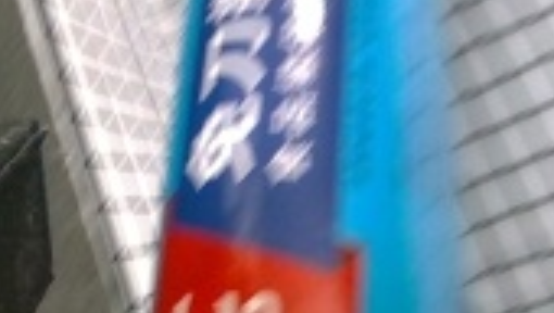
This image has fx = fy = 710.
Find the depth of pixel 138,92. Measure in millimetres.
230
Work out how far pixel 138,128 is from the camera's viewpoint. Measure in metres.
0.219
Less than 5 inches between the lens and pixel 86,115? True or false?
False
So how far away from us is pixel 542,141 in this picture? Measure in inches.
8.2
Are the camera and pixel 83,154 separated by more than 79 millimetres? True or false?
True
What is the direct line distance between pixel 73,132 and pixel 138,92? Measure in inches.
1.6
